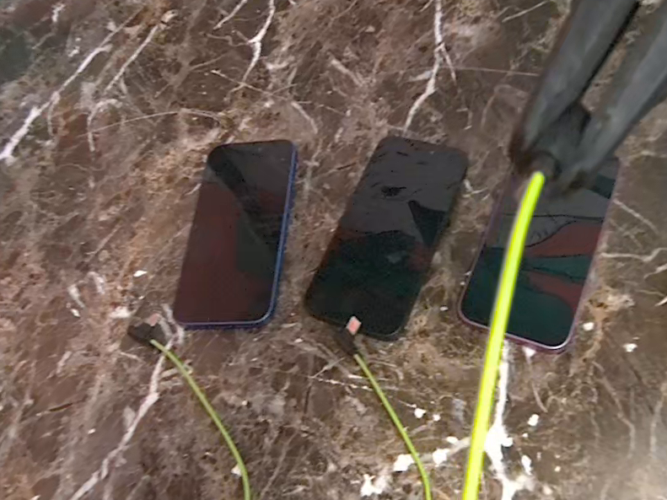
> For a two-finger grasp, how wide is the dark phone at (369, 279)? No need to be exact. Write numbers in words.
seventy-one millimetres
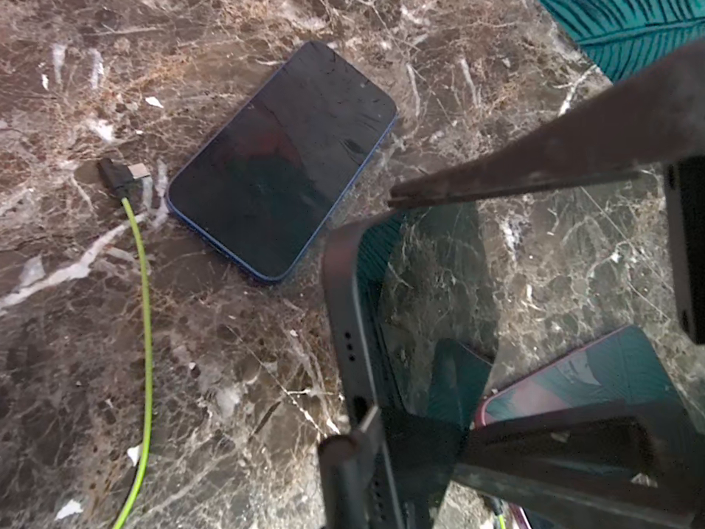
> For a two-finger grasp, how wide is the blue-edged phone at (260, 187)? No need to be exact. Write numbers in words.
seventy millimetres
